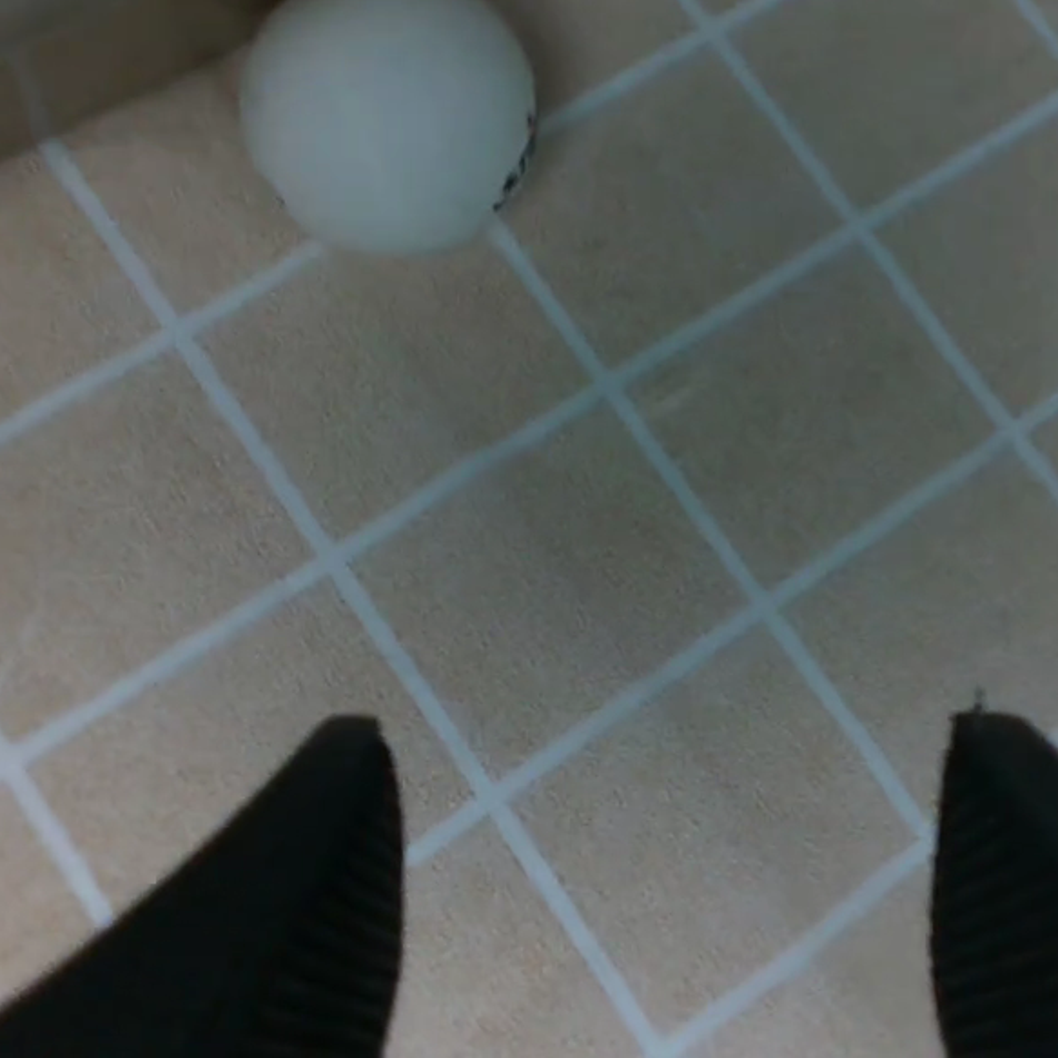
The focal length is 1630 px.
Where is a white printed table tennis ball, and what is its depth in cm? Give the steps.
Pixel: (389, 93)
Endpoints: (242, 109), (534, 109)
Size in the image = 534 - 242 = 292 px
Real size ≈ 3.8 cm
Distance = focal length × real size / size in the image = 1630 × 3.8 / 292 = 21.2 cm
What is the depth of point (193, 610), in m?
0.220
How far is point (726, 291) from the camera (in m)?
0.247
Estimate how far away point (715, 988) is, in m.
0.217
